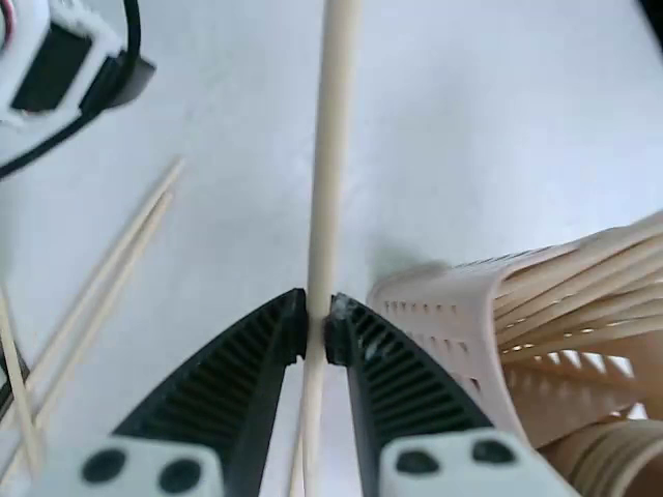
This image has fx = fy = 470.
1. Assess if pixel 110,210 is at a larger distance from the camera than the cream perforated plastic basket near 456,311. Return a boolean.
true
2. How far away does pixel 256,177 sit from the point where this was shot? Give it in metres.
0.325 metres
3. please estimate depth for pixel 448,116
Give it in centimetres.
37.0 centimetres
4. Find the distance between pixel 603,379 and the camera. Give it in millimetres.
231 millimetres
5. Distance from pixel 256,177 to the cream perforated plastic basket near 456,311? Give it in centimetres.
18.4 centimetres
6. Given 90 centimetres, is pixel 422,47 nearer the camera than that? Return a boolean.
true
